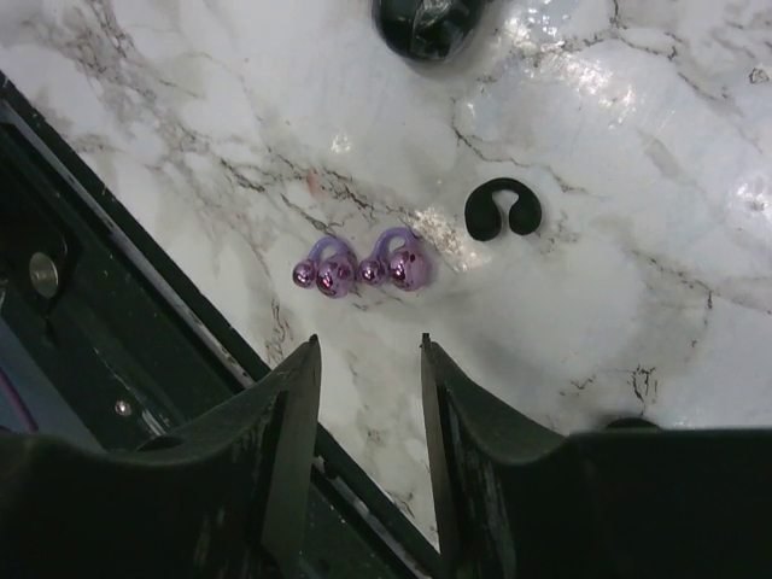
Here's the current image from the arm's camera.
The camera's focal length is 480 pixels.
Are my finger tips less than 10 centimetres off from the glossy black earbud @ (480, 211)? Write 1 for yes and 0 for no. 1
